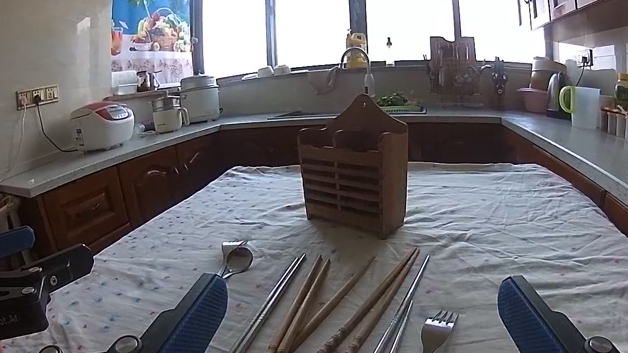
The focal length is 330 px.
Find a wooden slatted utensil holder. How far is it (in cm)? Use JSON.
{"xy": [352, 160], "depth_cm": 42.2}
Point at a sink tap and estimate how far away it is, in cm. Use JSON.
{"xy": [369, 77], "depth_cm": 181.4}
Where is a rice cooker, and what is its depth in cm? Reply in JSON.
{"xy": [100, 125], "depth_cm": 103.5}
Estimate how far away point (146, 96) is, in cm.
163.3
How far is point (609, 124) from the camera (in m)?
0.900
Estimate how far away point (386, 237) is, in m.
0.428
